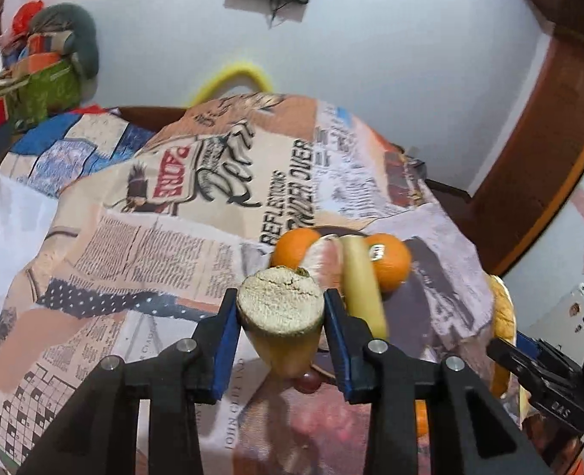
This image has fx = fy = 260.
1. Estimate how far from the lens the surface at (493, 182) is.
The depth of the surface at (493, 182) is 1737 millimetres.
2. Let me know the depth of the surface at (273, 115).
The range from the camera to the surface at (273, 115) is 548 millimetres.
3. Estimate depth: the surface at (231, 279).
The distance between the camera and the surface at (231, 279) comes out to 247 millimetres.
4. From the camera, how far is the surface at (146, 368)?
The scene depth at the surface at (146, 368) is 64 millimetres.
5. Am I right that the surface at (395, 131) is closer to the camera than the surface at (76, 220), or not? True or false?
false
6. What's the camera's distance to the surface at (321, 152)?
The distance from the camera to the surface at (321, 152) is 538 millimetres.
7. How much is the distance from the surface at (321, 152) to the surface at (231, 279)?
The surface at (321, 152) and the surface at (231, 279) are 384 millimetres apart.
